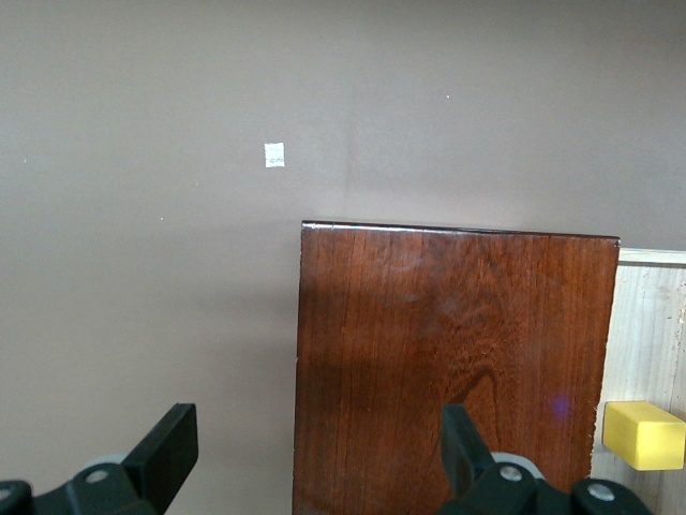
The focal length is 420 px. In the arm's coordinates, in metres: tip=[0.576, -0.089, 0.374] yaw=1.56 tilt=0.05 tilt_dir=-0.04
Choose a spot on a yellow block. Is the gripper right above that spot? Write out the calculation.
Yellow block: pixel (641, 433)
Spot straight below the gripper: (334, 308)
Error right in the image ≈ 0.293 m
Error up in the image ≈ -0.143 m
Image right, in the arm's axes = (cos(yaw), sin(yaw)) = (cos(1.56), sin(1.56)) = (0.011, 1.000)
Image up, in the arm's axes = (-sin(yaw), cos(yaw)) = (-1.000, 0.011)
Move = error right × image right + error up × image up = 0.293 × (0.011, 1.000) + (-0.143) × (-1.000, 0.011) = (0.146, 0.291) m
Goal = tip + move = (0.576, -0.089) + (0.146, 0.291) = (0.722, 0.202) m
Distance to move = √(0.146² + 0.291²) = 0.326 m
Lined up (within 0.02 m)? 0.326 ≥ 0.02, so no
